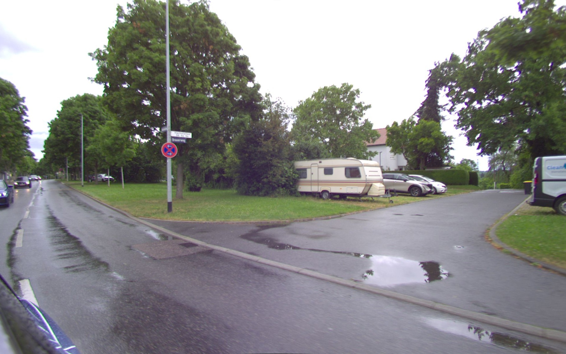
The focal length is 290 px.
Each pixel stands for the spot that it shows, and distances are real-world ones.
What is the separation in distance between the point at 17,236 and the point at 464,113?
38.2 metres

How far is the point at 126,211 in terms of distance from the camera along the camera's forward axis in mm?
12716

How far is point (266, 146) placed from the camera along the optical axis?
65.0 feet

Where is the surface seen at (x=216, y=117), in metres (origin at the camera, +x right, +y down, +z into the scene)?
(-2.76, -2.50, 13.02)

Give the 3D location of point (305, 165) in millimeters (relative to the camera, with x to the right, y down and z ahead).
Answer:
(1720, -668, 18575)

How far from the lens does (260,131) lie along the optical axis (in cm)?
1863

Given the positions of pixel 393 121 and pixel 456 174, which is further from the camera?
pixel 393 121

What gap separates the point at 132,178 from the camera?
48.5 meters

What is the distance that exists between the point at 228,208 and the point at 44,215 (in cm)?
793

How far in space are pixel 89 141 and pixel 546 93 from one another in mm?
49372

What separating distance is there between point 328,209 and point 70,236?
894 centimetres

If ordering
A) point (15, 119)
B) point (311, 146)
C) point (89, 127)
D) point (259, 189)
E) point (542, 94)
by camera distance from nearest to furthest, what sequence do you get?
point (259, 189)
point (311, 146)
point (542, 94)
point (15, 119)
point (89, 127)

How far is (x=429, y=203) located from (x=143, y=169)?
163 ft

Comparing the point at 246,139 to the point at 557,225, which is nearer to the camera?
the point at 557,225

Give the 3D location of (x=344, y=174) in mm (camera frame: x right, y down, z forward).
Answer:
(3738, -92, 16655)

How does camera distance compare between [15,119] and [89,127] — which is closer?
[15,119]

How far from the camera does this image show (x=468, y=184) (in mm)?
34839

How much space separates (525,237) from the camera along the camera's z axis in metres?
6.38

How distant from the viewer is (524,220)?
823cm

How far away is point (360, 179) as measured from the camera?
1598cm

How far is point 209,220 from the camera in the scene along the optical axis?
10069 mm

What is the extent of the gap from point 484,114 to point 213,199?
29.6 metres

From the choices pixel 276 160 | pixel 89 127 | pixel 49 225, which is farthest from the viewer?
pixel 89 127
